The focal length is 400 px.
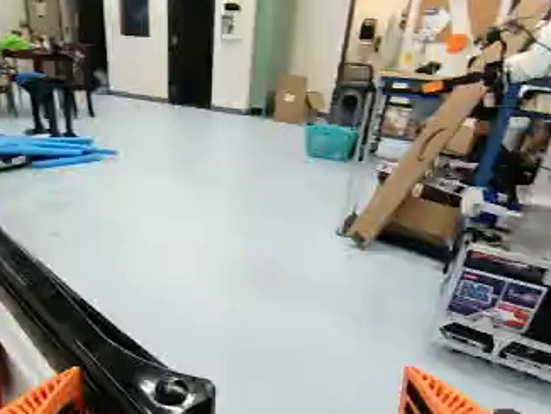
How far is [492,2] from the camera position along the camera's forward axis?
4686 mm

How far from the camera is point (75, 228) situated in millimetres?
2247

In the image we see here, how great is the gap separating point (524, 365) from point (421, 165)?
3.770ft

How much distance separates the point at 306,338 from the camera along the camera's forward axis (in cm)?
152.4

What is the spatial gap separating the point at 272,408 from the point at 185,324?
514 mm

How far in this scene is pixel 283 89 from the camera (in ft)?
22.558

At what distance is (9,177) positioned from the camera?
9.728 feet

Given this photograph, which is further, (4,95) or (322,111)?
(322,111)

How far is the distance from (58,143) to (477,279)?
3.388 meters

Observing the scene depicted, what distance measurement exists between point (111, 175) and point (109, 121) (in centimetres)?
253.6

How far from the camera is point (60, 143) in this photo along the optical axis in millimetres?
3517

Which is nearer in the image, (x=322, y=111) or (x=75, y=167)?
(x=75, y=167)

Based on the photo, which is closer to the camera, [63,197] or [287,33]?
[63,197]

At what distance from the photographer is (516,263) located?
4.543 ft

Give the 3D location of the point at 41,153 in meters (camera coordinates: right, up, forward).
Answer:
(-1.952, 0.441, 3.356)

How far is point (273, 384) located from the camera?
1254mm

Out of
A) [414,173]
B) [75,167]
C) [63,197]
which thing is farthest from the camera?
[75,167]

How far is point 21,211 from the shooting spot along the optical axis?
239.4 cm

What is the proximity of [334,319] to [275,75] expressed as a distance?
603.8 cm

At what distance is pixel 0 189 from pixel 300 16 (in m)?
5.576

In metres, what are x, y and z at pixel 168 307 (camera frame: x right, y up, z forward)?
(-0.441, -0.413, 1.595)

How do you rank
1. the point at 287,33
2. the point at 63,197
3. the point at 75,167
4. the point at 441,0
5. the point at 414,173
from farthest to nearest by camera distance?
the point at 287,33, the point at 441,0, the point at 75,167, the point at 63,197, the point at 414,173

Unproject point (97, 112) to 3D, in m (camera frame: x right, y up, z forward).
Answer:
(-2.593, 1.337, 6.029)
